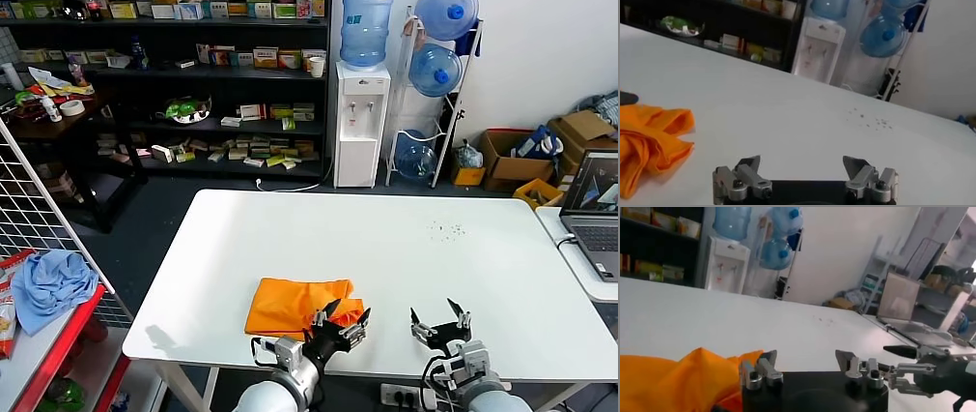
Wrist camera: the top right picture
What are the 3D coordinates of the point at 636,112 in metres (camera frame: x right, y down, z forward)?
(-0.243, 0.016, 0.319)

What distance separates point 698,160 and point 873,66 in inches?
70.75

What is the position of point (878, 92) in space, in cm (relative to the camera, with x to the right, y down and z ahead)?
(69.7, -9.0, 191.2)

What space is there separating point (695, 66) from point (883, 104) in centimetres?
53.8

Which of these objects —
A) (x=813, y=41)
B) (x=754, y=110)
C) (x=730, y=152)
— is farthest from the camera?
(x=813, y=41)

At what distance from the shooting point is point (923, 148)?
477 millimetres

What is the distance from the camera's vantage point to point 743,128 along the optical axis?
1.267 ft

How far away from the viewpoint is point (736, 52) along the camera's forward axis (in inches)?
72.08

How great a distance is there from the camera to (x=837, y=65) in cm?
187.8

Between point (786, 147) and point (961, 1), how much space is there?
1887 mm

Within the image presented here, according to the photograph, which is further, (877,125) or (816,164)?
(877,125)

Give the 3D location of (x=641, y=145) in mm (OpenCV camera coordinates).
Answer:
(-190, 52, 257)

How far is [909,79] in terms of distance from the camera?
188.5cm

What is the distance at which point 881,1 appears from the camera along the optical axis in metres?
1.438

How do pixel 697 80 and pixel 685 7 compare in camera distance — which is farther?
pixel 685 7

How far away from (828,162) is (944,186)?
0.212m

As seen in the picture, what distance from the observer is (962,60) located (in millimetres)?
1756

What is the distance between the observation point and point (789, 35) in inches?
63.31

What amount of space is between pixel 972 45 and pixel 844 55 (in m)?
0.952

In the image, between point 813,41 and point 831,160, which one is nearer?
point 831,160

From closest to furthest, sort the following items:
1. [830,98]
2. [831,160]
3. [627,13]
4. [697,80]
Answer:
[831,160] < [697,80] < [830,98] < [627,13]

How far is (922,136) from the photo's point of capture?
1.727 feet

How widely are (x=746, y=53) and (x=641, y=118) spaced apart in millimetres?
1641
